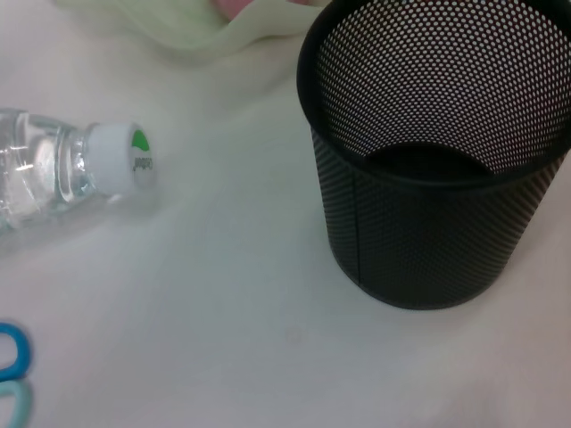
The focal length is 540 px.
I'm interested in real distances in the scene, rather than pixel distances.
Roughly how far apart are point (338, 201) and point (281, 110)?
11.8 cm

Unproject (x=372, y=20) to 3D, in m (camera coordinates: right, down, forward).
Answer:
(0.027, -0.065, 0.182)

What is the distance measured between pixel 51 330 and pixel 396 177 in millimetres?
180

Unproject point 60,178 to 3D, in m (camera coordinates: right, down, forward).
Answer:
(-0.102, -0.016, 0.241)

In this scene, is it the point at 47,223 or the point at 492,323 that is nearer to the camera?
the point at 492,323

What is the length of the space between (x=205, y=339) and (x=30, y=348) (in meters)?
0.078

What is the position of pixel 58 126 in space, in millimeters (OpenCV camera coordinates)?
(-103, -39, 240)

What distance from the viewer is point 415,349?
0.711 feet

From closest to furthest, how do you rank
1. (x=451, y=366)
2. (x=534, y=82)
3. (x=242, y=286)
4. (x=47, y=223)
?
(x=534, y=82) → (x=451, y=366) → (x=242, y=286) → (x=47, y=223)

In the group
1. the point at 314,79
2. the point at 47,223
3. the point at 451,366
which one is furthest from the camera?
the point at 47,223

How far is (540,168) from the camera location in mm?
137

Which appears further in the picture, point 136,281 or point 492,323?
point 136,281

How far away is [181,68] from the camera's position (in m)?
0.308

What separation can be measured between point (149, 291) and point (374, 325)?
3.98 inches

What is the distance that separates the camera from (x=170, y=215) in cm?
26.3

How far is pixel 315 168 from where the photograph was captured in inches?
10.40

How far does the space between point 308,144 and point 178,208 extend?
71 mm

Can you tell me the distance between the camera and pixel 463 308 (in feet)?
0.728

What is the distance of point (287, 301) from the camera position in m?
0.233

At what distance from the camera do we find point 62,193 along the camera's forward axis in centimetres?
24.8

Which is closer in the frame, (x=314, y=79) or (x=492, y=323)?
(x=314, y=79)

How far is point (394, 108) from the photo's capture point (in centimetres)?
22.7

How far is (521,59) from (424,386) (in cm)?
12.4
